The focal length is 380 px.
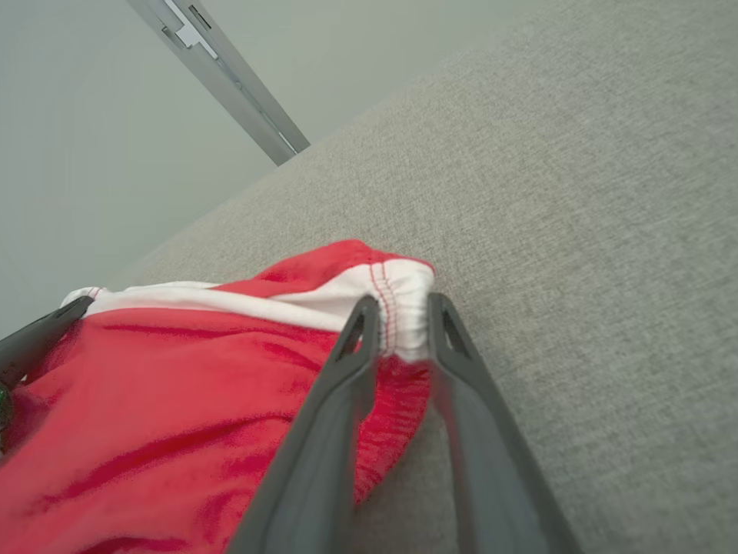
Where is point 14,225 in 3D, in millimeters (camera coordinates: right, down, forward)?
(-651, -95, 709)

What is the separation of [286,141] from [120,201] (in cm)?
32.3

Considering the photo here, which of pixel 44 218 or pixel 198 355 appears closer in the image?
pixel 198 355

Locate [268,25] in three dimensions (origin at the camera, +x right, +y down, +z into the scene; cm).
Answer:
(-14.3, -36.0, 54.4)

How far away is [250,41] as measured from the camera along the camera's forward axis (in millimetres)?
557

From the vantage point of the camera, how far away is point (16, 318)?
858 mm

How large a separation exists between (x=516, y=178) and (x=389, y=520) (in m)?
0.131

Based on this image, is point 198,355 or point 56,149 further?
point 56,149

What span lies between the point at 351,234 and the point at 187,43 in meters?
0.539

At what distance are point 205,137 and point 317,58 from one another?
0.225m

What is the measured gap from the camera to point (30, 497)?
14.9 cm

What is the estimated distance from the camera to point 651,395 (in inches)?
3.43

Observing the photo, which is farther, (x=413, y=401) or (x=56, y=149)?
(x=56, y=149)

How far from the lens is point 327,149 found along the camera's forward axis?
0.298 m

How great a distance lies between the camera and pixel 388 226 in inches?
7.09

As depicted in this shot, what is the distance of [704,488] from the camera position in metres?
0.073

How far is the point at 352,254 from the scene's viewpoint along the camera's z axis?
5.44 inches
